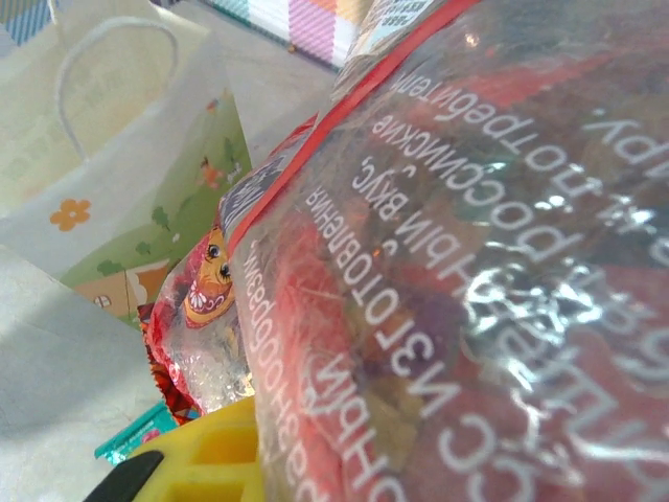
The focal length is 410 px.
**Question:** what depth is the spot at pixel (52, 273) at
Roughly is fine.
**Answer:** Somewhere near 30 centimetres.

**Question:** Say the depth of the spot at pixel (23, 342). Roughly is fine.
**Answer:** I'd say 46 centimetres.

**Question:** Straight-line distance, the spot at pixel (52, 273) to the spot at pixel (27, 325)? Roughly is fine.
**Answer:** Roughly 23 centimetres in a straight line.

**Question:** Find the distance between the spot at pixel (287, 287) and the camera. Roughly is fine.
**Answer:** Approximately 7 centimetres.

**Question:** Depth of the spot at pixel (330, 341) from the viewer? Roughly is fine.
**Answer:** I'd say 6 centimetres.

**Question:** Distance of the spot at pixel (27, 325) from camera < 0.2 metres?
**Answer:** Nope.

